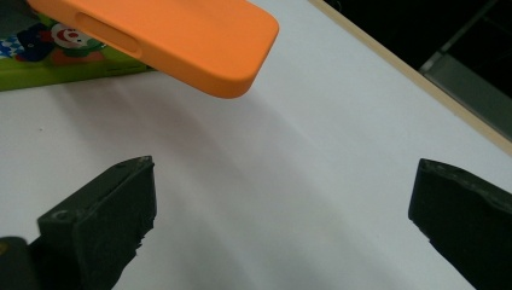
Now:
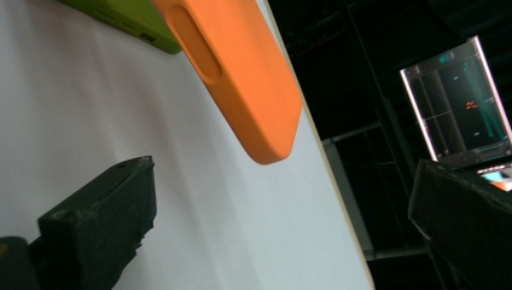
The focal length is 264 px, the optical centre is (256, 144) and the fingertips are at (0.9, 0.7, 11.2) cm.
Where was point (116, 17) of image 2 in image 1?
[121, 66]
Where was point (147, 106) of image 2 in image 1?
[178, 116]
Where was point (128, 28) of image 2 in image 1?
[134, 69]
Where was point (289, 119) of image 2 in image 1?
[251, 43]
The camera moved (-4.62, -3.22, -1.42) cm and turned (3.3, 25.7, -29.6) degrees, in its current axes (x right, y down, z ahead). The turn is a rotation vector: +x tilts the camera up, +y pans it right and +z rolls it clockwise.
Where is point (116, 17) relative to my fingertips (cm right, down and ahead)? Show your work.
Same point in image 1: (121, 66)
Lens distortion: small
Corrected for the turn = (121, 66) rotated by (-3.3, -25.7, 29.6) degrees = (13, -56)
Disparity in x = 13 - 116 = -103 px
Pixels from centre = 13 - 256 = -243 px
Depth = (focal length × move right - pixels from centre × move ahead) / disparity = (264 × (-4.62) - (-243) × (-1.42)) / (-103) = (-1219.68 - 345.06) / (-103) = -1564.74 / (-103) = 15.2 cm
Right of the camera ≈ -8.2 cm
Down from the camera ≈ -7.4 cm
Offset = (right, down, depth) - fingertips = (-8.2, -7.4, 15.2) - (0.9, 0.7, 11.2) = (-9.1, -8.1, 4.0) cm
Between the fingers? no
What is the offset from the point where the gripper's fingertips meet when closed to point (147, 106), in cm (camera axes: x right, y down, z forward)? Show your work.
Same point in image 1: (178, 116)
Lens distortion: small
Corrected for the turn = (178, 116) rotated by (-3.3, -25.7, 29.6) degrees = (56, 47)
Disparity in x = 56 - 147 = -91 px
Pixels from centre = 56 - 256 = -200 px
Depth = (focal length × move right - pixels from centre × move ahead) / disparity = (264 × (-4.62) - (-200) × (-1.42)) / (-91) = (-1219.68 - 284) / (-91) = -1503.68 / (-91) = 16.5 cm
Right of the camera = (x - centre x) × depth / focal length = (147 - 256) × 16.5 / 264 = -6.8 cm
Down from the camera = (y - centre y) × depth / focal length = (106 - 144) × 16.5 / 264 = -2.4 cm
Offset = (right, down, depth) - fingertips = (-6.8, -2.4, 16.5) - (0.9, 0.7, 11.2) = (-7.7, -3.1, 5.3) cm
Between the fingers? no
